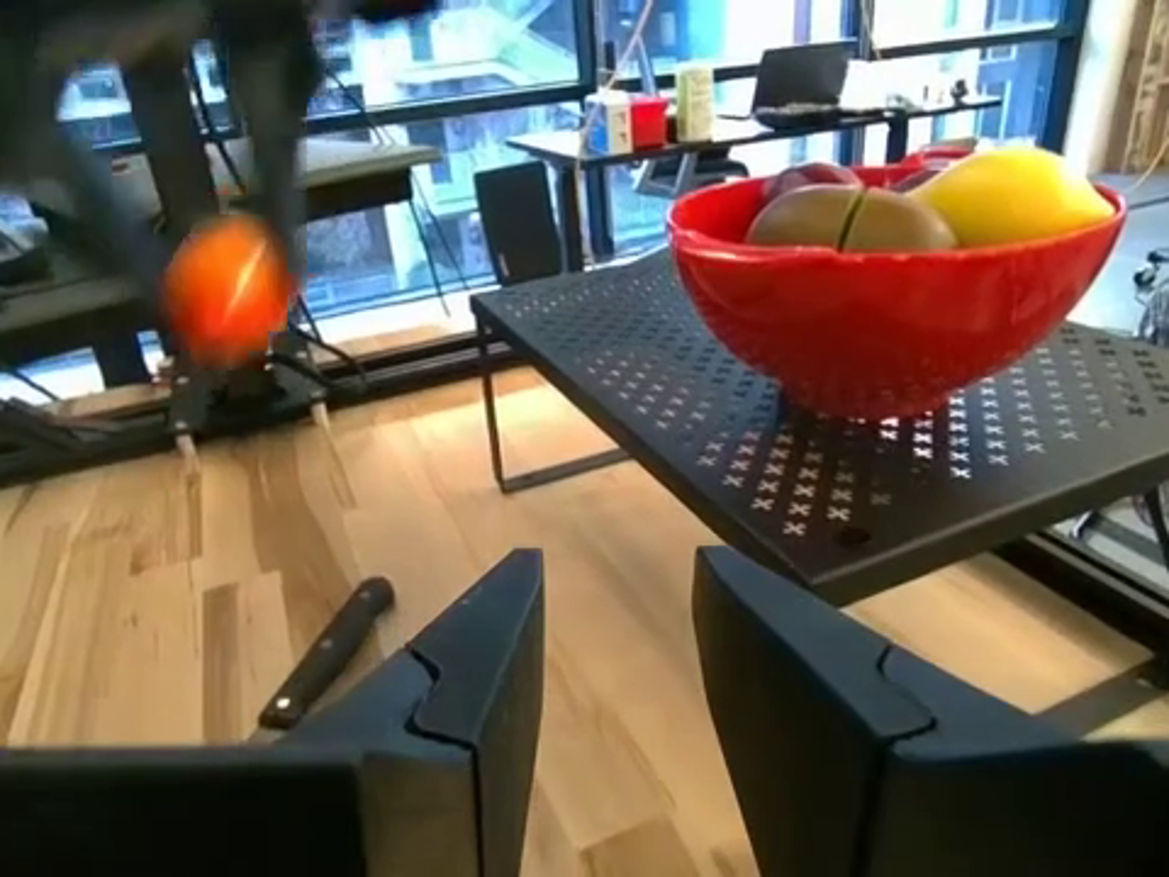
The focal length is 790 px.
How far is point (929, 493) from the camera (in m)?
0.243
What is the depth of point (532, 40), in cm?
339.7
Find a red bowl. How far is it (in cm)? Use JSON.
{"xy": [873, 330], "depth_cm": 23.5}
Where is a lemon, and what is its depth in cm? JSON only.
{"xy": [1009, 196], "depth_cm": 24.6}
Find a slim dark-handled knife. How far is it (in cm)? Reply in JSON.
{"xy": [349, 629], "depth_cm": 40.5}
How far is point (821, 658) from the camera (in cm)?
7.1
